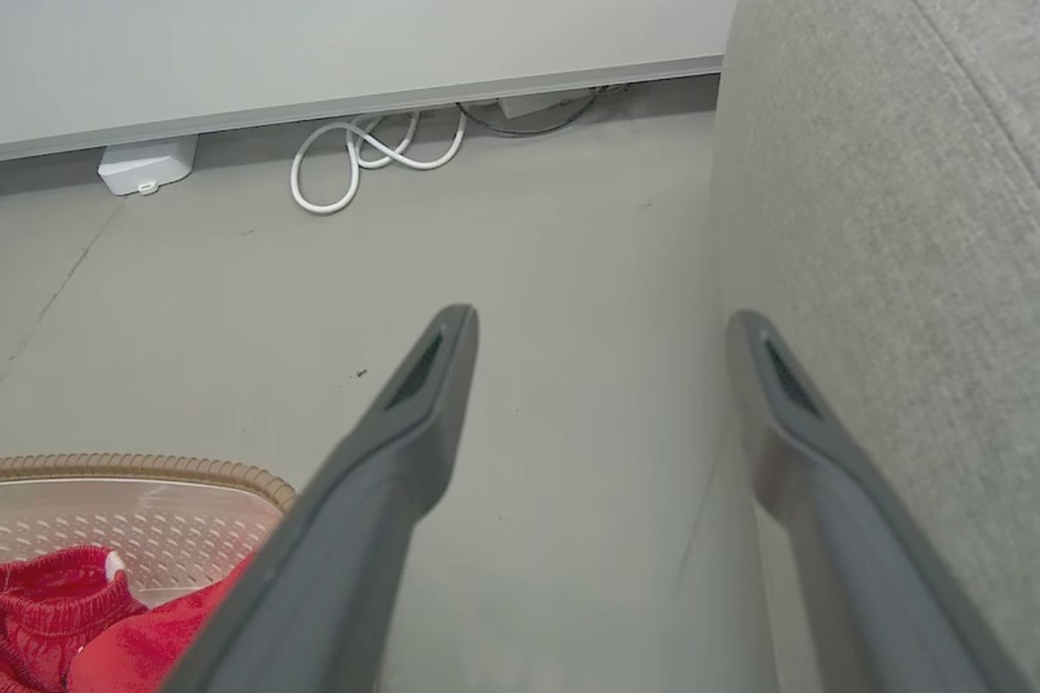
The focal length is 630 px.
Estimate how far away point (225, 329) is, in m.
0.568
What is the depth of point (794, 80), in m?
0.233
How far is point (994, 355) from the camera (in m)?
0.125
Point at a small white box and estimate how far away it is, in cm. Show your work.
Pixel: (146, 165)
Edge pixels: (98, 174), (193, 161)
Size in the image = √((193 − 98)² + (174 − 161)²) = 96 px
Real size ≈ 10.1 cm
Depth = focal length × real size ÷ size in the image = 630 × 10.1 ÷ 96 = 66.3 cm
